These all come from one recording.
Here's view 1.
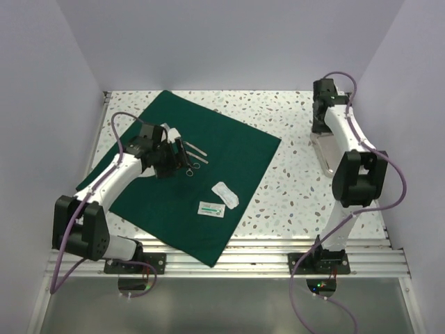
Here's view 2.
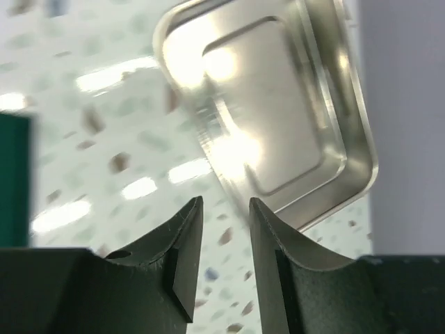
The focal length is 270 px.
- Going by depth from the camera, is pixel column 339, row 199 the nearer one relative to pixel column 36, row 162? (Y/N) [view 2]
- N.
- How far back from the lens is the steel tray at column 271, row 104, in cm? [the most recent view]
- The depth is 29 cm.
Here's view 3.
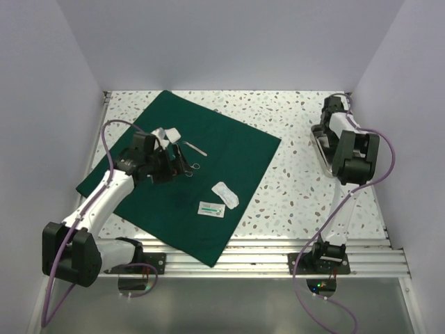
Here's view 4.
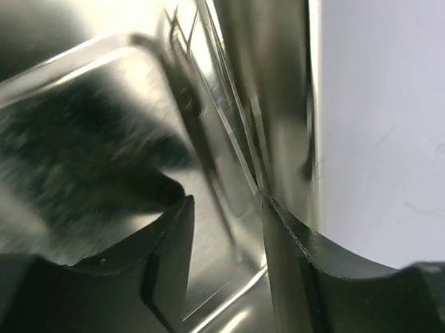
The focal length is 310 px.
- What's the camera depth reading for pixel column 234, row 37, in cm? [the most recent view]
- It's about 12 cm away.
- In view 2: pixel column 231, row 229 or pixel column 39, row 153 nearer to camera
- Pixel column 39, row 153, I think.
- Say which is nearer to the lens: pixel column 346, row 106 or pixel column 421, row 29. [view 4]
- That's pixel column 421, row 29.
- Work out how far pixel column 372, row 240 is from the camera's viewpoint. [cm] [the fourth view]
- 23 cm.
